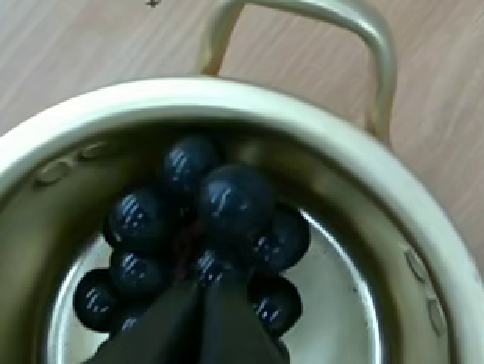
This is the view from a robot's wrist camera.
Prompt: Measure pixel 318,11 to the grapes at pixel 219,210, straight line. Round it. Don't use digits.
Response: Five centimetres.

Prompt: How far back from the lens is the grapes at pixel 219,210? Round it. Don't use digits.
Response: Fifteen centimetres.

Prompt: Which of pixel 320,180 and pixel 220,191 is at the greater distance from the camera?
Response: Pixel 320,180.

Prompt: What's the spatial distance between pixel 320,180 and pixel 220,191? Round it. Don't use digits.
Response: Five centimetres.

Prompt: What's the depth of pixel 380,150 in this frame? Round it. Don't use digits.
Response: Sixteen centimetres.

